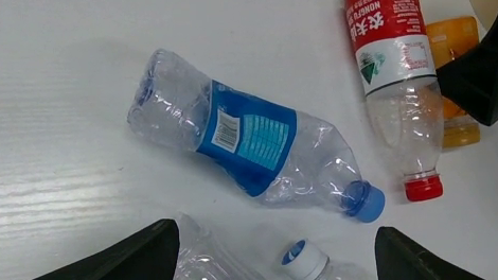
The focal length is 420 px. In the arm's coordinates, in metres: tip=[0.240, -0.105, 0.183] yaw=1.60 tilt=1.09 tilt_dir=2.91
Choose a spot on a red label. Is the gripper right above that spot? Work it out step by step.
Red label: pixel (381, 7)
Going straight down, the gripper lands at: (177, 238)
Error right in the picture ≈ 0.144 m
Error up in the picture ≈ 0.189 m
Picture right, in the arm's axes = (cos(yaw), sin(yaw)) = (cos(1.60), sin(1.60)) = (-0.029, 1.000)
Picture up, in the arm's axes = (-sin(yaw), cos(yaw)) = (-1.000, -0.029)
Move = error right × picture right + error up × picture up = 0.144 × (-0.029, 1.000) + 0.189 × (-1.000, -0.029) = (-0.193, 0.139) m
Goal = tip + move = (0.240, -0.105) + (-0.193, 0.139) = (0.047, 0.034) m
Distance to move = √((-0.193)² + 0.139²) = 0.238 m
Lined up (within 0.02 m)? 0.238 ≥ 0.02, so no
